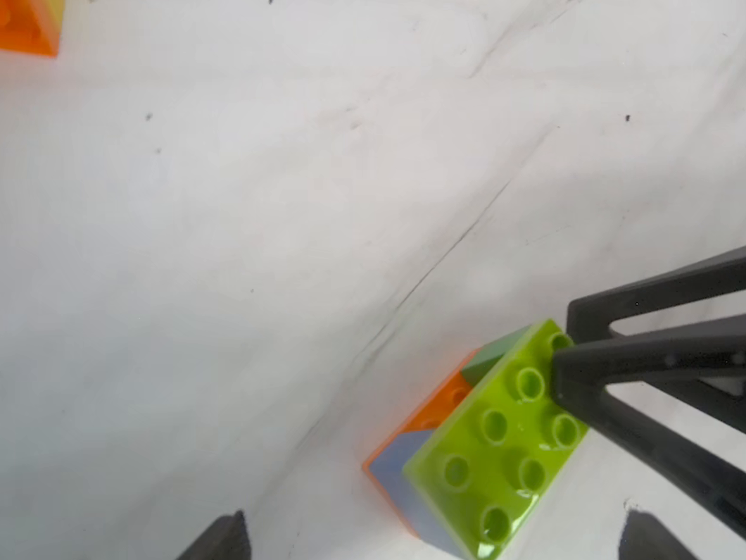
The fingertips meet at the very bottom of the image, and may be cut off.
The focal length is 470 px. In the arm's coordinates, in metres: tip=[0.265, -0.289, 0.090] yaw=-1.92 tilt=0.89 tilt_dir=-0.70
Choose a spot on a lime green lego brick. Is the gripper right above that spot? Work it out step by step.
Lime green lego brick: pixel (488, 463)
Going straight down, the gripper lands at: (347, 509)
Error right in the picture ≈ 0.025 m
Error up in the picture ≈ 0.014 m
Picture right, in the arm's axes = (cos(yaw), sin(yaw)) = (cos(-1.92), sin(-1.92)) = (-0.342, -0.940)
Picture up, in the arm's axes = (-sin(yaw), cos(yaw)) = (0.940, -0.342)
Move = error right × picture right + error up × picture up = 0.025 × (-0.342, -0.940) + 0.014 × (0.940, -0.342) = (0.005, -0.028) m
New position = tip + move = (0.265, -0.289) + (0.005, -0.028) = (0.270, -0.317) m
Distance to move = √(0.005² + (-0.028)²) = 0.028 m
Lined up (within 0.02 m)? 0.028 ≥ 0.02, so no
